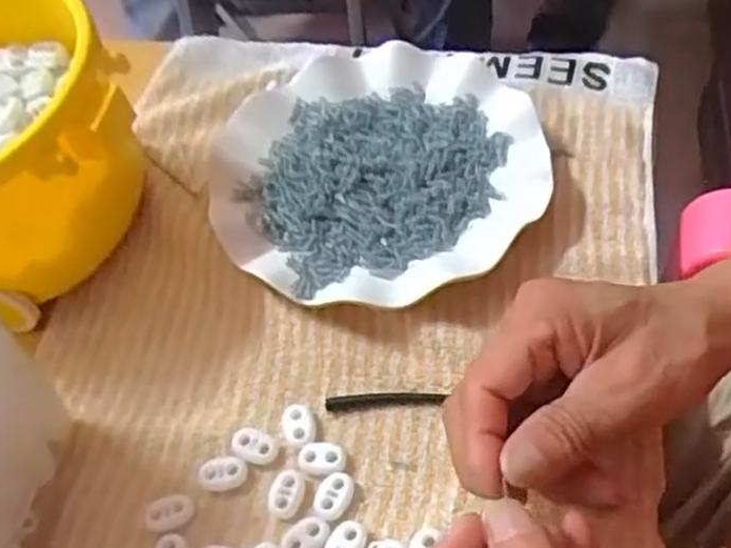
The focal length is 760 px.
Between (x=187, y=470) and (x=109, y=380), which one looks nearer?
(x=187, y=470)

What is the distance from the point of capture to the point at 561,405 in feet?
0.899

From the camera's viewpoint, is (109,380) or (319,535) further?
(109,380)

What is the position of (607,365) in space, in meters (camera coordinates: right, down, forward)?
(0.089, 0.034, 0.271)

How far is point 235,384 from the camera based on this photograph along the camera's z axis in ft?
1.275

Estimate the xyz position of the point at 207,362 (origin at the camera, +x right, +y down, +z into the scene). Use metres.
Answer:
(-0.080, 0.047, 0.401)

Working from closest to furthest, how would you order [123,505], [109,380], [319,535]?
[319,535] < [123,505] < [109,380]

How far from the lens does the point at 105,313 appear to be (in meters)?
0.431

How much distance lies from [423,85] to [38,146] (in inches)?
8.52

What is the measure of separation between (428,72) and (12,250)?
0.821 ft

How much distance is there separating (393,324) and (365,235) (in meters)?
0.055

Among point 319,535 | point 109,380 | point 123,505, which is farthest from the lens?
point 109,380

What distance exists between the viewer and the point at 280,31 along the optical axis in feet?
4.471

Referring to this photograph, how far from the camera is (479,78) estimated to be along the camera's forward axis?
46.4 centimetres

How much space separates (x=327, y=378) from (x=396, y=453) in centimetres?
5.5

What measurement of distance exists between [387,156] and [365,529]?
210 mm

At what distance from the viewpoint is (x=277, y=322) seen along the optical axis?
1.320 ft

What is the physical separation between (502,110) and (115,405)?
262 millimetres

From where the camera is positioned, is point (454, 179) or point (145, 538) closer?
point (145, 538)

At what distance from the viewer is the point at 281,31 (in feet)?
4.462

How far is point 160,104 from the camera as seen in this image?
20.49 inches

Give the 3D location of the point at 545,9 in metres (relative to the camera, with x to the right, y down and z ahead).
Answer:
(0.282, -0.403, 1.213)

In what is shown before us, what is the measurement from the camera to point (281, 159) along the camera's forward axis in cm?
44.8
